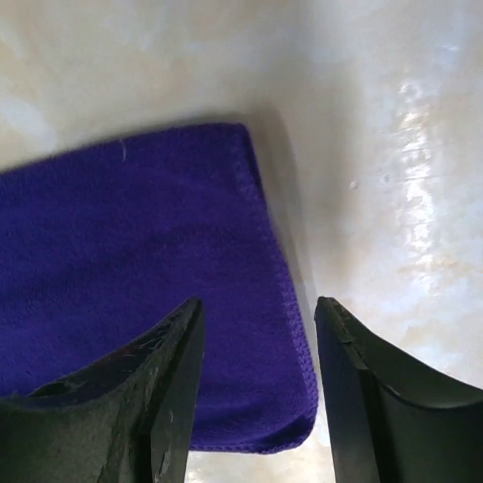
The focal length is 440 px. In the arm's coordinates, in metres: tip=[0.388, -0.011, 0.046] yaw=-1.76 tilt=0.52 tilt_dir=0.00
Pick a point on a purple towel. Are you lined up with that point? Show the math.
Purple towel: pixel (17, 269)
Spot straight below the gripper: (271, 269)
Offset right in the image ≈ -0.111 m
Offset up in the image ≈ -0.005 m
Image right, in the arm's axes = (cos(yaw), sin(yaw)) = (cos(-1.76), sin(-1.76)) = (-0.188, -0.982)
Image up, in the arm's axes = (-sin(yaw), cos(yaw)) = (0.982, -0.188)
Move = offset right × image right + offset up × image up = -0.111 × (-0.188, -0.982) + (-0.005) × (0.982, -0.188) = (0.016, 0.110) m
New position = tip + move = (0.388, -0.011) + (0.016, 0.110) = (0.404, 0.099) m
Length of the move = √(0.016² + 0.110²) = 0.111 m
Lined up (within 0.02 m)? 0.111 ≥ 0.02, so no
